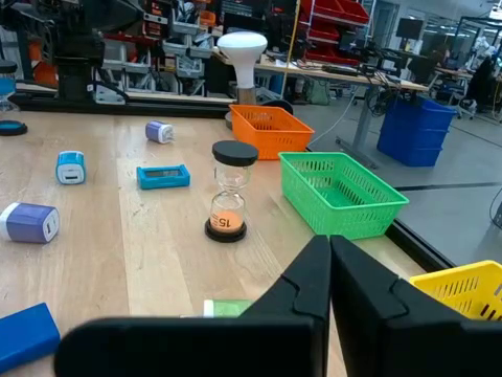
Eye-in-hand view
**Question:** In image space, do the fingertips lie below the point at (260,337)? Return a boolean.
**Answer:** False.

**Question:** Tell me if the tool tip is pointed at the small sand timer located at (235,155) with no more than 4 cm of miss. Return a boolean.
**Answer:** False

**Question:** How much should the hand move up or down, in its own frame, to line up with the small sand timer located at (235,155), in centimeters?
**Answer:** The TCP, moving up or down in gripper coordinates to center on the small sand timer located at (235,155), needs to go 2.8 cm down.

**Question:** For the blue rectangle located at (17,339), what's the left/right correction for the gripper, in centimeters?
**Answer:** To line the gripper up with the blue rectangle located at (17,339), it needs to move 18.9 cm left.

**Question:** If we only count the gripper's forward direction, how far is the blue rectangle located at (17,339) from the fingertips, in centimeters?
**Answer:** The remaining forward travel before the fingers are even with the blue rectangle located at (17,339) is 7.2 cm.

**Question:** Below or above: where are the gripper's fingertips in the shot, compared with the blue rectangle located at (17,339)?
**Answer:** The gripper's fingertips appear above the blue rectangle located at (17,339) in the shot.

